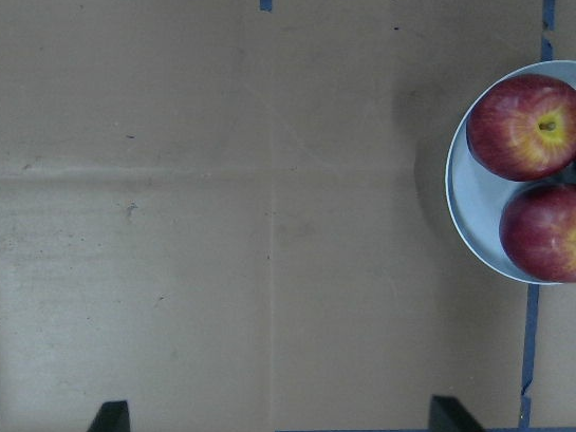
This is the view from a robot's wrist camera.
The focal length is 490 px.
Centering the tool tip on the plate at (465, 202) calls for a sideways translation of 6.9 inches to the right.
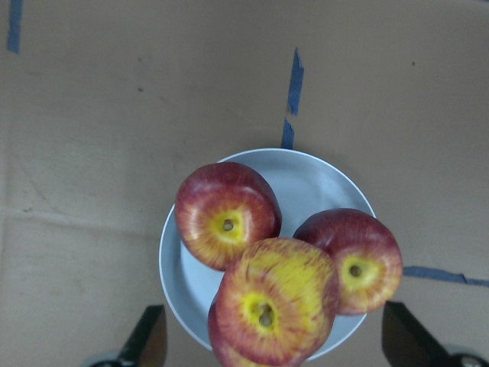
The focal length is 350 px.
Centering the tool tip on the plate at (305, 170) calls for a sideways translation of 1.4 inches to the right.
